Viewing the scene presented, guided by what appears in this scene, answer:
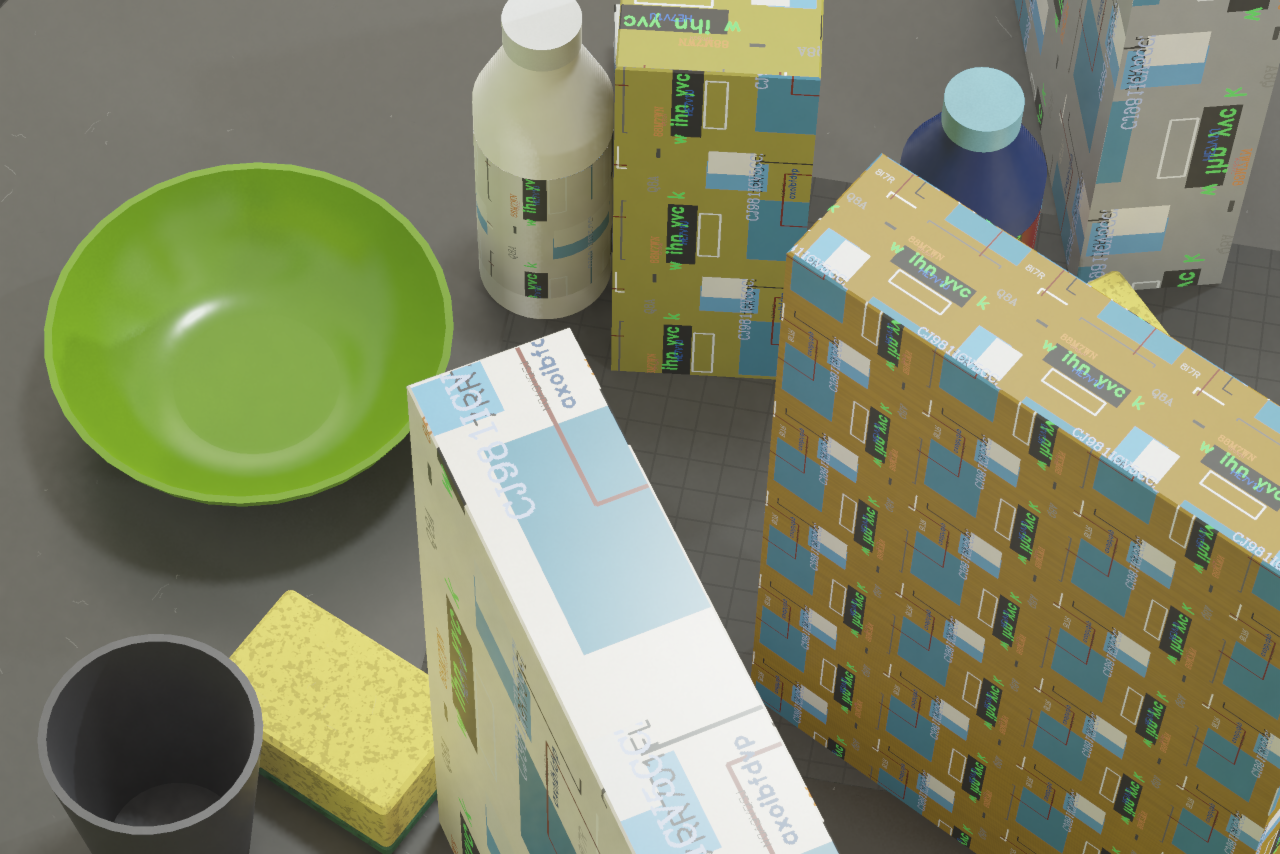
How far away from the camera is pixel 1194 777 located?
3.917ft

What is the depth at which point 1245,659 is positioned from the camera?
1.119 m

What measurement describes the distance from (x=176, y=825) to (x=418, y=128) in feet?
1.261

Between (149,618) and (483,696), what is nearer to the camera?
(483,696)

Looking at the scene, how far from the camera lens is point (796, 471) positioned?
1.229 meters

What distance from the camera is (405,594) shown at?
4.603 feet

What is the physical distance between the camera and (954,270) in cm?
112.8

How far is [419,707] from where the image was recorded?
1336mm

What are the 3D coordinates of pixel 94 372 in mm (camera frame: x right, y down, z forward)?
(-215, -21, 1430)

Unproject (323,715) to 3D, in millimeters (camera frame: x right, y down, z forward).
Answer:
(-116, 106, 1333)

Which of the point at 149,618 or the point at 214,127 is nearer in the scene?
the point at 149,618

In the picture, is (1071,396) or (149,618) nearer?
(1071,396)

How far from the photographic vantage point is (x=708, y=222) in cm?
136.6

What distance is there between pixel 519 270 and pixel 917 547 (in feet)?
0.957

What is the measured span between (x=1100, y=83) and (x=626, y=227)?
0.190m

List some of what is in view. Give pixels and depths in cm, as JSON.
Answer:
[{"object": "sponge", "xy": [341, 721], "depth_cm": 133.2}, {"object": "box", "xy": [710, 179], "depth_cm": 134.3}]

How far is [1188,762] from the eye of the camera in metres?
1.190

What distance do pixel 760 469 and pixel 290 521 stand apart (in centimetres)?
18.6
